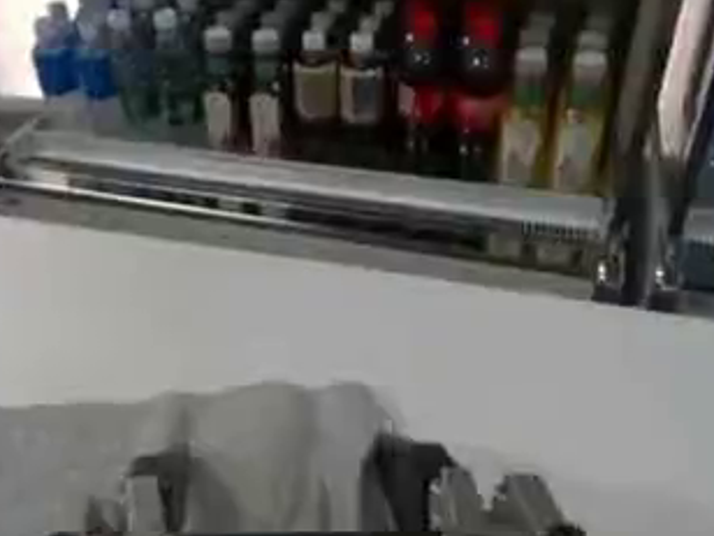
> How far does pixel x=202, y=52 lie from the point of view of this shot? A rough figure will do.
It's about 1130 mm away.
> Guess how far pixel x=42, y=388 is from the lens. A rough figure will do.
Pixel x=42, y=388 sits about 245 mm away.
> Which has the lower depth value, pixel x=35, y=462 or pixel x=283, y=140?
Pixel x=35, y=462, I think.
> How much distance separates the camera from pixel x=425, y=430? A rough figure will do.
Pixel x=425, y=430 sits about 234 mm away.
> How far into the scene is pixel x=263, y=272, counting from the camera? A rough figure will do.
The depth is 296 mm.
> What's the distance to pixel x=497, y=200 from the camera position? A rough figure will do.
1076 mm from the camera.
